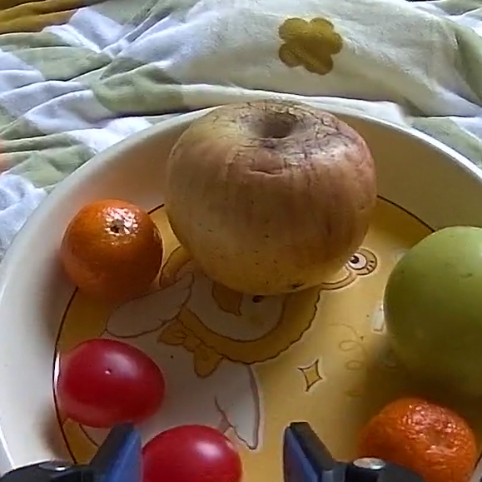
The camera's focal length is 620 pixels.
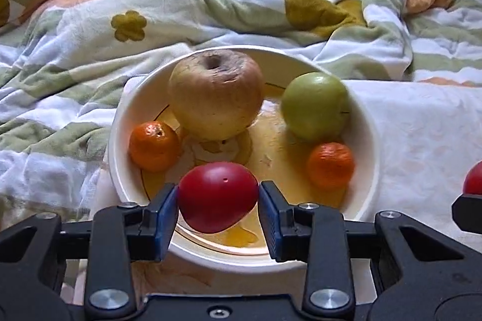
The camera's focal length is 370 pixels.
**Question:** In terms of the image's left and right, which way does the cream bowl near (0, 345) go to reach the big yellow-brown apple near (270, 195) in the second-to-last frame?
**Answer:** right

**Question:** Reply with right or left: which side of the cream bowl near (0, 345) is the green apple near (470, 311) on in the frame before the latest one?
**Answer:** right

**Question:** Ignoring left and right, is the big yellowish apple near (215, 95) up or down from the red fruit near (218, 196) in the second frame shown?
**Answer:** up

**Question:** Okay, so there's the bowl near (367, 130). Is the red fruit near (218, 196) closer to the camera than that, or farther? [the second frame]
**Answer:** closer

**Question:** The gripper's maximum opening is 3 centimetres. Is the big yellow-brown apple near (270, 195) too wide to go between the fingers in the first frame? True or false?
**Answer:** True.

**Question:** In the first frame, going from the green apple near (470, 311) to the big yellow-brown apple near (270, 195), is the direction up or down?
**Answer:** up

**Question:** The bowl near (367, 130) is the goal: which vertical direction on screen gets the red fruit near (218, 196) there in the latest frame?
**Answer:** up

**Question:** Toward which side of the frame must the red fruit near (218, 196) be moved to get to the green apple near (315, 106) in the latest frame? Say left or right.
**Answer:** right

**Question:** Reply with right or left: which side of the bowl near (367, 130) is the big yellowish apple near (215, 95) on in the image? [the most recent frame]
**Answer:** left

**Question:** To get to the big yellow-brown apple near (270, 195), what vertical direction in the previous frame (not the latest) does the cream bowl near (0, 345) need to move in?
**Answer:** up

